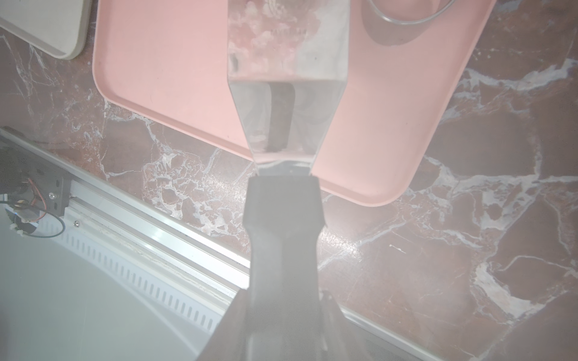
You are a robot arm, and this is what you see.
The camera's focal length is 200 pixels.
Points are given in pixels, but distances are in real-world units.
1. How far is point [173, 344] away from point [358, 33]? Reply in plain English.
As the crow flies, point [173, 344] to point [358, 33] is 438 millimeters.
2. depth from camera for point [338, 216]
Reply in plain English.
Relative to the camera, point [338, 216] sits at a depth of 220 millimeters.
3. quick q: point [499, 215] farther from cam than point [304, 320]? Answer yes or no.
yes
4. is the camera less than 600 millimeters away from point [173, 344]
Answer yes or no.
yes
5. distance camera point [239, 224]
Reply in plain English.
Point [239, 224] is at a depth of 251 millimeters.
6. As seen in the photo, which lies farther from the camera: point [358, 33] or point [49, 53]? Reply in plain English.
Of point [358, 33] and point [49, 53], the more distant from the viewpoint is point [49, 53].
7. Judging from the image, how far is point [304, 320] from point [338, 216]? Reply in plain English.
From point [304, 320] to point [338, 216] it is 161 millimeters.
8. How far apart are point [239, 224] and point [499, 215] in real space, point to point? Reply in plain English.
The Euclidean distance from point [239, 224] to point [499, 215] measures 261 millimeters.
